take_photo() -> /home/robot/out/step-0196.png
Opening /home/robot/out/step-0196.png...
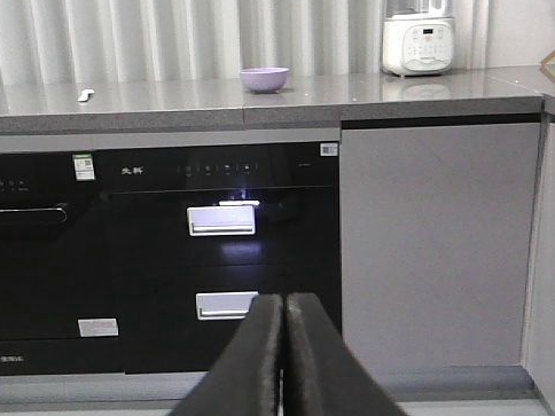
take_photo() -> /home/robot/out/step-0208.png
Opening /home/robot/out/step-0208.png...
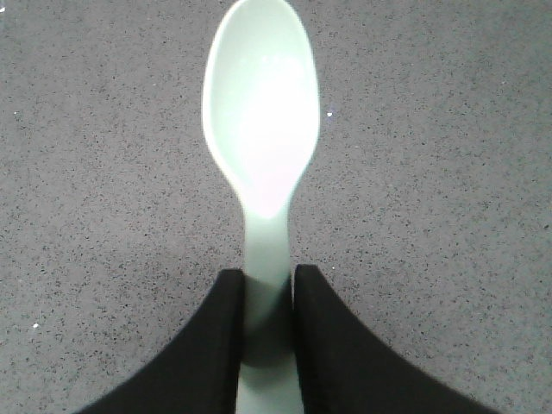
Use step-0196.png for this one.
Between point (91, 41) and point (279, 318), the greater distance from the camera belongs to point (91, 41).
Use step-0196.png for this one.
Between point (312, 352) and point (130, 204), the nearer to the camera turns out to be point (312, 352).
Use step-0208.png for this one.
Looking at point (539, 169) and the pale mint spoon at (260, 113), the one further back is point (539, 169).
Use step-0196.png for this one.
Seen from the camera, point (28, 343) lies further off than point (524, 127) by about 0.25 meters.
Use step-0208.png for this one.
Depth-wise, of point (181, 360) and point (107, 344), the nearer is point (181, 360).
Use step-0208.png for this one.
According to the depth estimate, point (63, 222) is 0.44 meters from the camera.
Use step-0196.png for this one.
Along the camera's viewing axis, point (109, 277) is 1.47 meters out.
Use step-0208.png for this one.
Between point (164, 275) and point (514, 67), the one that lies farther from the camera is point (514, 67).
